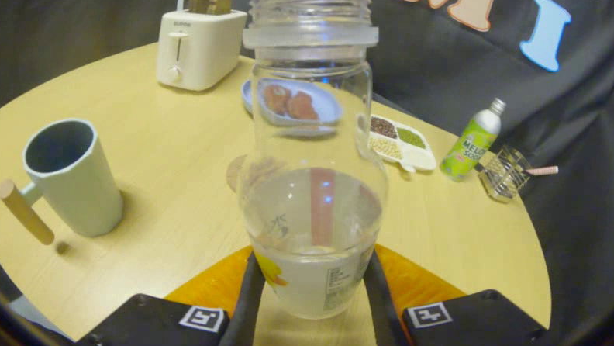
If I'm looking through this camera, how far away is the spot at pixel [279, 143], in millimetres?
82 mm
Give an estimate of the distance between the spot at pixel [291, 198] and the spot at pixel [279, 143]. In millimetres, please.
22 mm
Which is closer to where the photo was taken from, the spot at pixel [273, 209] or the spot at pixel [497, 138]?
The spot at pixel [273, 209]
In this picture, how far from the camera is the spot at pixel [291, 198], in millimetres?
86 mm
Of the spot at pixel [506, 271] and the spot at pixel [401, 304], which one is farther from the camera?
The spot at pixel [506, 271]
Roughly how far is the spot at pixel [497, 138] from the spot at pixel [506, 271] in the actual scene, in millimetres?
616 mm
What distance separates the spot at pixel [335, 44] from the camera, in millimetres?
63 mm
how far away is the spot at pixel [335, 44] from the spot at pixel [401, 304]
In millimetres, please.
109 mm
